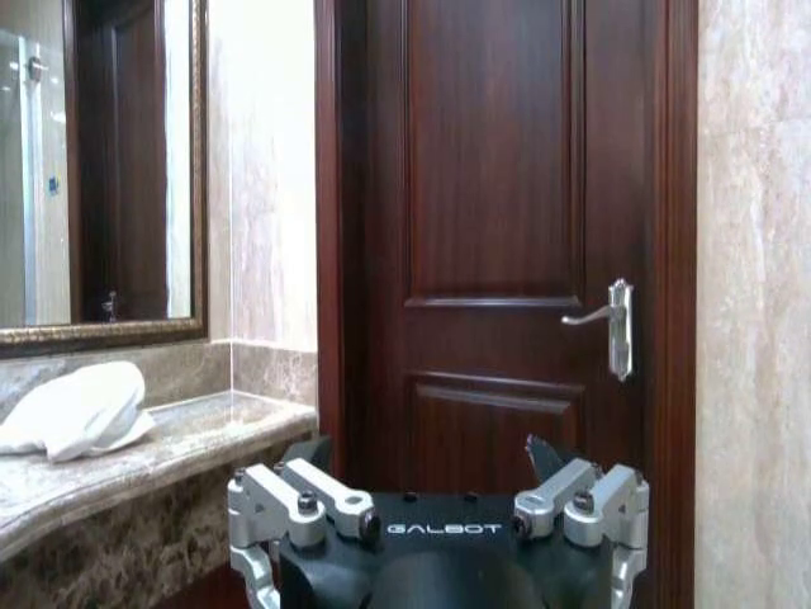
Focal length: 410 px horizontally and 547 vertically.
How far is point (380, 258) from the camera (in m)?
1.070
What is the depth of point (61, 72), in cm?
173.4
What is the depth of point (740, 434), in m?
0.613
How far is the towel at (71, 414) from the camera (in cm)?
79.0
